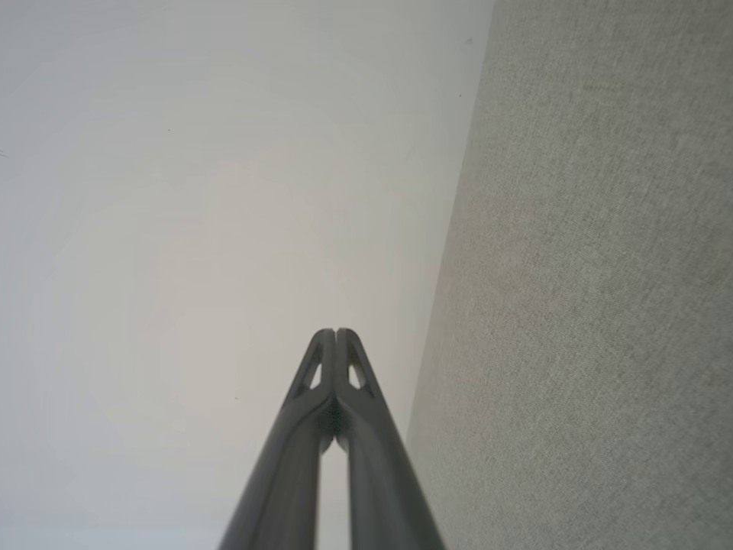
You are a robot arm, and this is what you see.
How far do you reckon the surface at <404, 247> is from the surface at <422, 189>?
9.9 cm.
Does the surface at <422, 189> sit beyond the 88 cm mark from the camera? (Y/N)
N.
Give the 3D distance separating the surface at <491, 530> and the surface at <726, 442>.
20.1 cm.
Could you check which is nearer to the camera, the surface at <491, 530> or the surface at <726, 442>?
The surface at <726, 442>.
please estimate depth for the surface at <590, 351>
18.1 cm.
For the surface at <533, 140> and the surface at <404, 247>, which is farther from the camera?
The surface at <404, 247>.
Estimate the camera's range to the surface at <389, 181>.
58.0 cm.
